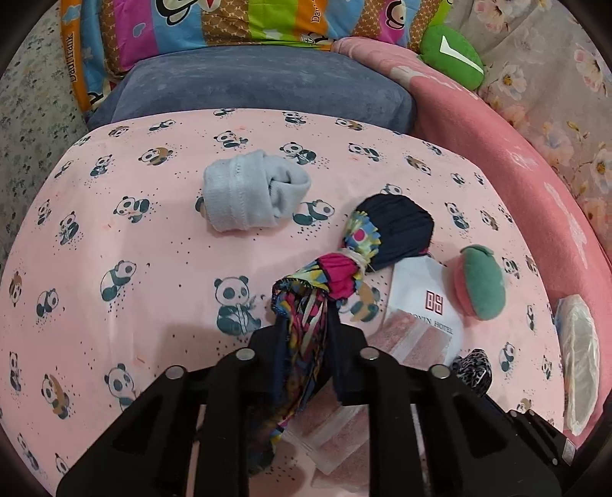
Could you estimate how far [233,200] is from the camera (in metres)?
0.129

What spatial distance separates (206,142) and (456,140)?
0.532 m

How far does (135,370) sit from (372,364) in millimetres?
124

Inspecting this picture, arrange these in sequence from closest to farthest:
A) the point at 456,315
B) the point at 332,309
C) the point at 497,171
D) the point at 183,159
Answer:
the point at 332,309
the point at 456,315
the point at 183,159
the point at 497,171

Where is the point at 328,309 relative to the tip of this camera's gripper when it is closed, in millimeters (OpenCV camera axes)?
(11, -6, -22)

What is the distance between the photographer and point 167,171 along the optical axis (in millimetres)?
173

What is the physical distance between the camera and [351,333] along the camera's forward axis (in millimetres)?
91

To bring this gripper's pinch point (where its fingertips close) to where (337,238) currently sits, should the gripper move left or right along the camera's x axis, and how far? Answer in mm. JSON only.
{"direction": "right", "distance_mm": 22}

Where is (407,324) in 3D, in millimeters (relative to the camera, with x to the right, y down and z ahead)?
(57, 43, 120)

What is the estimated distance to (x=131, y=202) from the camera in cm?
15.1

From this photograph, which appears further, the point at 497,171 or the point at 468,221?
the point at 497,171

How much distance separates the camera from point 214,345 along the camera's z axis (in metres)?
0.112

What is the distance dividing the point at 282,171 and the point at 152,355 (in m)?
0.132

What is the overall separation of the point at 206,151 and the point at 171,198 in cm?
6.4

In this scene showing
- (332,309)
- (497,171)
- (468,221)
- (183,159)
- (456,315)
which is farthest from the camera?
(497,171)

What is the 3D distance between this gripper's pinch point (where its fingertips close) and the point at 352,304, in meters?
0.030

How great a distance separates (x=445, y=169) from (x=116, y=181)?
378mm

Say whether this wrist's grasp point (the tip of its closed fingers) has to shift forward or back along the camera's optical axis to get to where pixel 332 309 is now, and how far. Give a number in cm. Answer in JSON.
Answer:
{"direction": "back", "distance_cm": 2.2}

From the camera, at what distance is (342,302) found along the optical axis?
12.1 centimetres

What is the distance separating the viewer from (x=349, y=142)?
0.778 ft

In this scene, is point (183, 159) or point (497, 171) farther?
point (497, 171)

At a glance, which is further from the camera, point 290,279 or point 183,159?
point 183,159

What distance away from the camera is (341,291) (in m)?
0.118

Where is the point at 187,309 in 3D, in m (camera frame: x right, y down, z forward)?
(-0.068, 0.035, 0.119)

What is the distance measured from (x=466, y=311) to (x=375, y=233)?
0.286 ft

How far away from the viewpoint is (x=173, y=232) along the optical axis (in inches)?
5.65

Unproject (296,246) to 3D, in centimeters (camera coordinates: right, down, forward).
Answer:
(-0.7, -0.1, 15.5)
